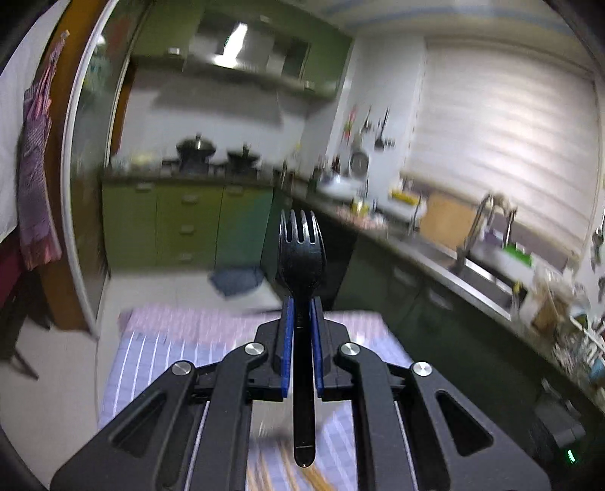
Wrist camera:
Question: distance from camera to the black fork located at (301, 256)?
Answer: Approximately 0.4 feet

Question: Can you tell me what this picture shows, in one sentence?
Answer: A gripper holds a black fork upright above a checked cloth in a kitchen with green cabinets, a stove with pots and a sink by the window.

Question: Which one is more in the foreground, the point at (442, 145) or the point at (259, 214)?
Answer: The point at (442, 145)

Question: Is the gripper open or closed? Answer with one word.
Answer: Closed

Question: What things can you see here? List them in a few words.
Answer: Fork, gripper, cabinets, pots, sink, faucet, window blind, checked cloth

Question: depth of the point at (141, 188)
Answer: Approximately 4.0 feet

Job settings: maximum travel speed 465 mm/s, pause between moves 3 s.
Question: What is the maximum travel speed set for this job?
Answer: The maximum travel speed is set to 465 mm/s.

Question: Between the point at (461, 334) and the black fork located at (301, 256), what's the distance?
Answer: Approximately 2.7 feet

